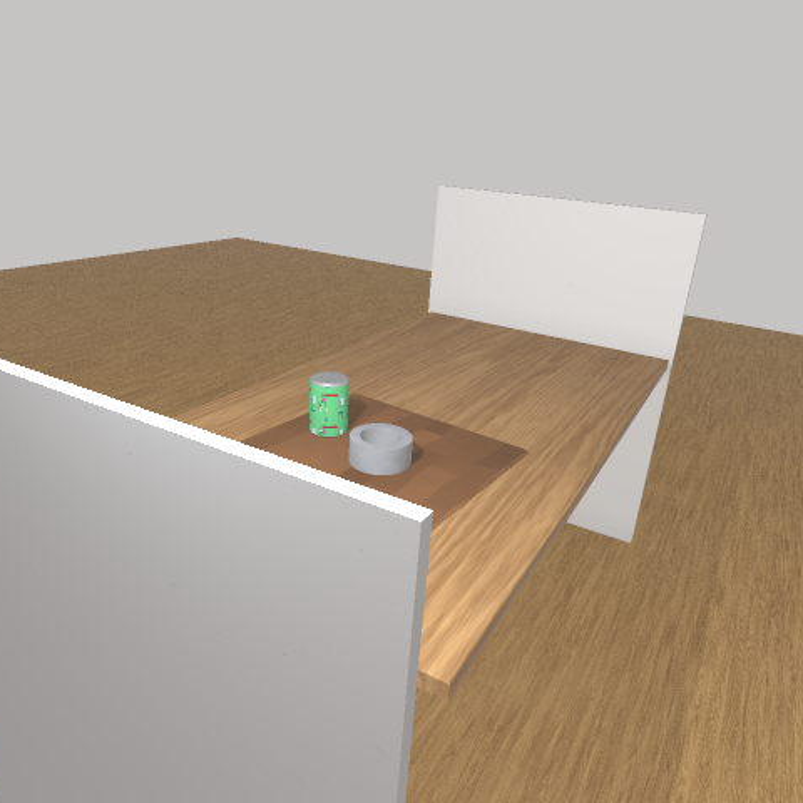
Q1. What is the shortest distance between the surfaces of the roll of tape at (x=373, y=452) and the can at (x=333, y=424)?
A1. 6.2 cm

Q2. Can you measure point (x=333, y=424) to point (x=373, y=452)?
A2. 15.7 cm

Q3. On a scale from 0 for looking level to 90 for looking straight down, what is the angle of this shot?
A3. 22 deg

